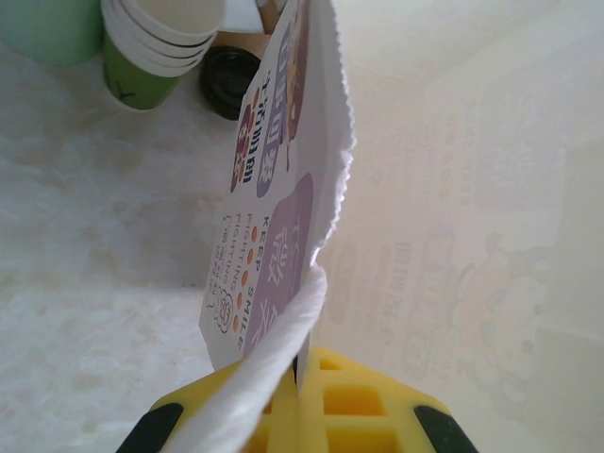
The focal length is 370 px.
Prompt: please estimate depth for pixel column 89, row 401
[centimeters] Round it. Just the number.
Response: 33

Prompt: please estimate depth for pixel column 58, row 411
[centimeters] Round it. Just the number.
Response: 31

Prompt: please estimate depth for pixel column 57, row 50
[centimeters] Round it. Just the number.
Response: 36

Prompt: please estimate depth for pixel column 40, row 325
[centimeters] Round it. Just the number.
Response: 32

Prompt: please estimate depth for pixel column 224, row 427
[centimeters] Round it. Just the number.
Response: 6

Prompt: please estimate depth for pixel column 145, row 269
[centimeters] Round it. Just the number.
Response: 38

